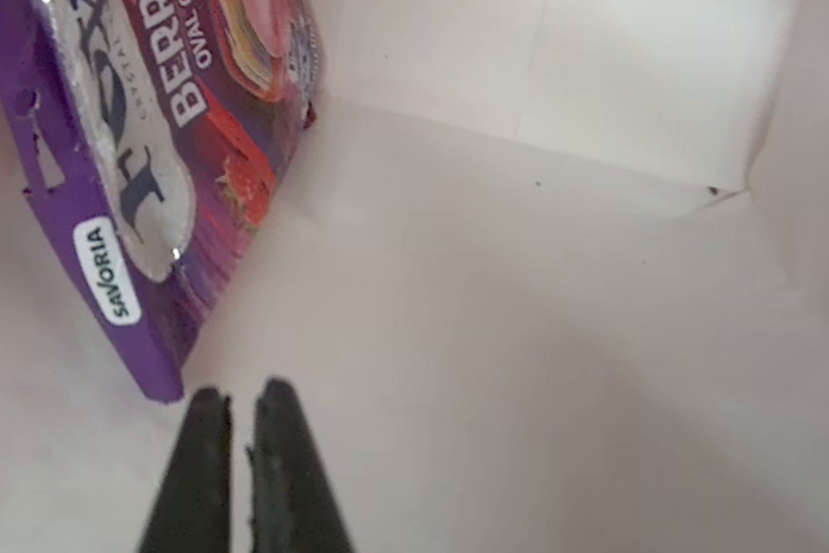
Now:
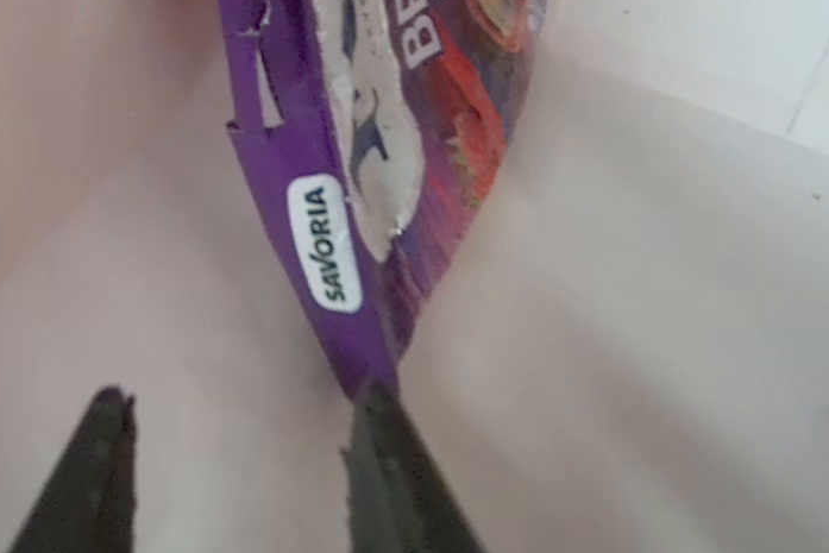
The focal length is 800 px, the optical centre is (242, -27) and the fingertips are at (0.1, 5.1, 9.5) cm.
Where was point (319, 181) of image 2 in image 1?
[96, 223]
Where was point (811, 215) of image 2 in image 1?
[535, 202]
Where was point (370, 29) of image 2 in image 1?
[139, 99]
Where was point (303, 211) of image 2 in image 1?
[87, 248]
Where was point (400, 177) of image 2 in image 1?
[176, 212]
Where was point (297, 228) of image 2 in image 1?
[85, 262]
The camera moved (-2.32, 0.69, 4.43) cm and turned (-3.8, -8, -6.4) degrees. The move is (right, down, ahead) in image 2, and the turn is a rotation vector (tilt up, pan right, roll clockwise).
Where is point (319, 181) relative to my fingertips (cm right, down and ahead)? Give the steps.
Same point in image 1: (96, 223)
Lens distortion: small
Without the rotation = (96, 223) rotated by (3.8, 8, 6.4) degrees = (188, 151)
Shift in x = 188 - 319 = -131 px
Pixels from centre = 188 - 242 = -54 px
Depth = (focal length × move right - pixels from centre × move ahead) / shift = (800 × (-2.32) - (-54) × 4.43) / (-131) = (-1856 - (-239.22)) / (-131) = -1616.78 / (-131) = 12.3 cm
Right of the camera ≈ 1.2 cm
Down from the camera ≈ 3.0 cm
Offset = (right, down, depth) - fingertips = (1.2, 3.0, 12.3) - (0.1, 5.1, 9.5) = (1.1, -2.1, 2.8) cm
Is that point where the fingertips would close? no
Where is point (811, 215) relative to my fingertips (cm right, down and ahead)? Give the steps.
Same point in image 1: (535, 202)
Lens distortion: small
Without the rotation = (535, 202) rotated by (3.8, 8, 6.4) degrees = (636, 196)
Shift in x = 636 - 811 = -175 px
Pixels from centre = 636 - 242 = 394 px
Depth = (focal length × move right - pixels from centre × move ahead) / shift = (800 × (-2.32) - 394 × 4.43) / (-175) = (-1856 - 1745.42) / (-175) = -3601.42 / (-175) = 20.6 cm
Right of the camera ≈ 14.7 cm
Down from the camera ≈ 5.8 cm
Offset = (right, down, depth) - fingertips = (14.7, 5.8, 20.6) - (0.1, 5.1, 9.5) = (14.6, 0.7, 11.1) cm
Is that point where the fingertips would close? no
